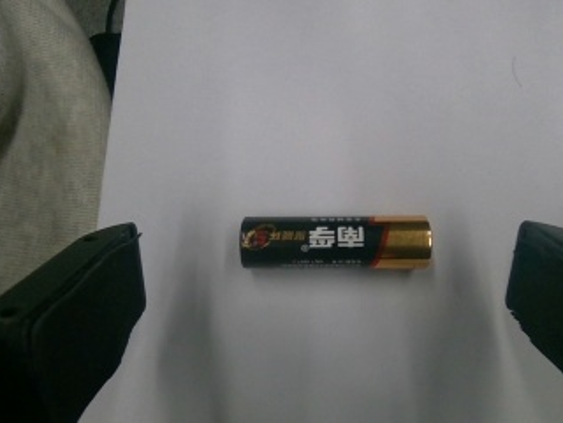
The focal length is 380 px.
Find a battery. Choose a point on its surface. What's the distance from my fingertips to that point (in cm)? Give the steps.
Where the fingertips would meet: at (321, 234), depth: about 11.2 cm
Battery: at (350, 242), depth: about 9.7 cm
Forward = object depth - fingertip depth = 9.7 - 11.2 = -1.5 cm
Right of the fingertips: about 0.6 cm
Down from the fingertips: about 0.1 cm
Total distance = sqrt(forward^2 + right^2 + down^2) = sqrt((-1.5)^2 + 0.6^2 + 0.1^2) = 1.6 cm
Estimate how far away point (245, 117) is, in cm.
12.4
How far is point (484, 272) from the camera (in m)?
0.11
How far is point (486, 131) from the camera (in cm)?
11.8
